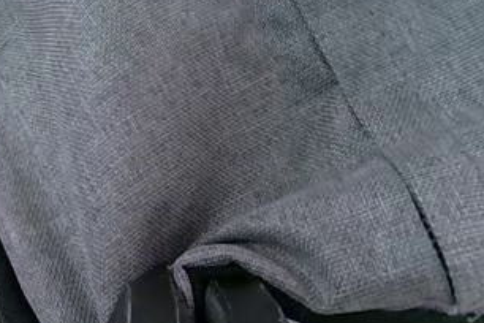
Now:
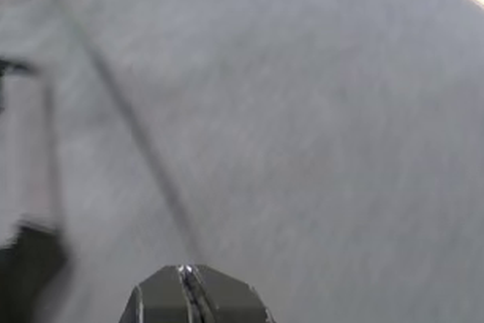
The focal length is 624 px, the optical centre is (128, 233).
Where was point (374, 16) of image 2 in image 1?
out of view
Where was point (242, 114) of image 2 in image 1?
out of view
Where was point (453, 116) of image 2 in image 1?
out of view
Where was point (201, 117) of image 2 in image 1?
out of view
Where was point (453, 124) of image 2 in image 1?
out of view
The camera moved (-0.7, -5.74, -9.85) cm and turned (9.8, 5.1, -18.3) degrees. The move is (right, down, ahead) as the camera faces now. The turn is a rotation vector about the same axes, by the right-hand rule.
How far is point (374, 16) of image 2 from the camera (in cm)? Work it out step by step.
Same point in image 1: out of view, so can't triangulate
Depth by eye: about 31.3 cm
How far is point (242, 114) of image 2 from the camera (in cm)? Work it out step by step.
Same point in image 1: out of view, so can't triangulate
Depth by eye: about 28.7 cm
